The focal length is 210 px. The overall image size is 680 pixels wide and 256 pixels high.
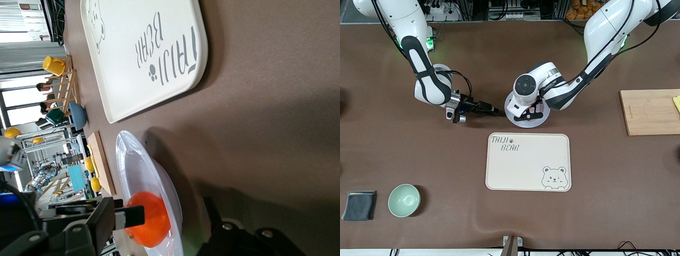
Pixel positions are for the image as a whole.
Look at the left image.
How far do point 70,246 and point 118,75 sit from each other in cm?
30.2

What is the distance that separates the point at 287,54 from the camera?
0.349 feet

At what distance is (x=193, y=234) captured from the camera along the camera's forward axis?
0.253 metres

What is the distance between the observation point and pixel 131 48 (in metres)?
0.278

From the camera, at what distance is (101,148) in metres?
0.741

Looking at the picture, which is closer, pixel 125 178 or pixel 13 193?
pixel 13 193

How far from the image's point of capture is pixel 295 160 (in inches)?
4.57

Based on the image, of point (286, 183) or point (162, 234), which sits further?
point (162, 234)

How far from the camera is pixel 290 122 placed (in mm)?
113

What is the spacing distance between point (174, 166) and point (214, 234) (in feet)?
0.494

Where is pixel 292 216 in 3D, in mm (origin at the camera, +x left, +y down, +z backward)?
(-75, 54, -126)

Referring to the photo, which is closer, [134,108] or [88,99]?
[134,108]

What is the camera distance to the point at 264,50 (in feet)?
0.384

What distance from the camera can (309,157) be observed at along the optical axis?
10.8cm

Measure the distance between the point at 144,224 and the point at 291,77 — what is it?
0.675 feet

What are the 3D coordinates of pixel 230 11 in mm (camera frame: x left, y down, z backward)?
(-38, -75, -131)

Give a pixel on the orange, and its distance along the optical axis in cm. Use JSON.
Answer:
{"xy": [151, 218], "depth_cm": 24.2}

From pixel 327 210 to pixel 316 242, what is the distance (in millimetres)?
24
